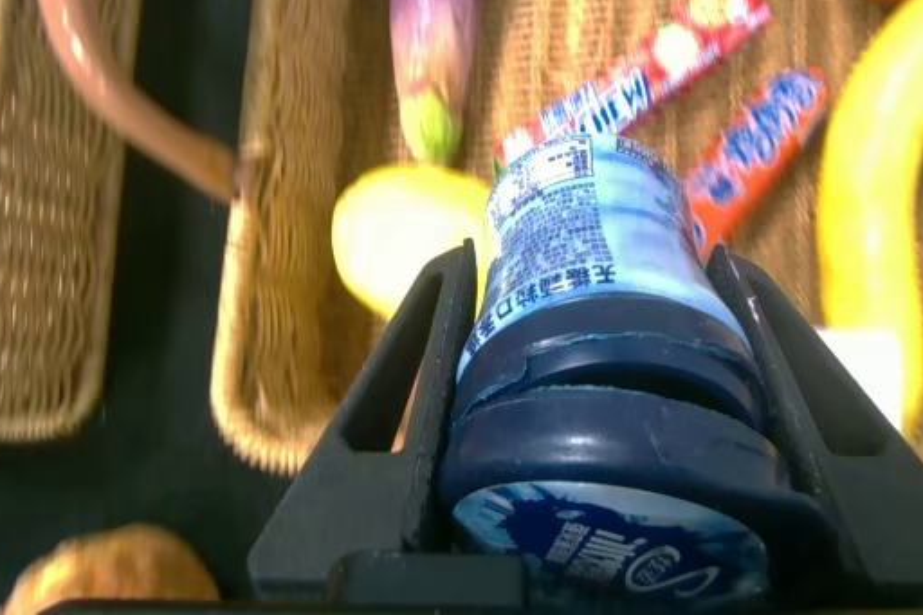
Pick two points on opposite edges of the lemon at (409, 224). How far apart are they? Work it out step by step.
Real size ≈ 6.0 cm
Edge pixels: (339, 269), (479, 180)
Size in pixels = √((479 - 339)² + (269 - 180)²) = 166 px
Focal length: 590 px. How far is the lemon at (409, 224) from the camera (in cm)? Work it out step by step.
Depth = focal length · real size / size in pixels = 590 · 6.0 / 166 = 21.3 cm
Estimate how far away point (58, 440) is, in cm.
26.0
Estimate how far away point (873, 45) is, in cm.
22.0
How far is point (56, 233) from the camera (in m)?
0.235
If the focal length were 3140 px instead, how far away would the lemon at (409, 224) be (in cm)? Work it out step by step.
Depth = focal length · real size / size in pixels = 3140 · 6.0 / 166 = 113.5 cm
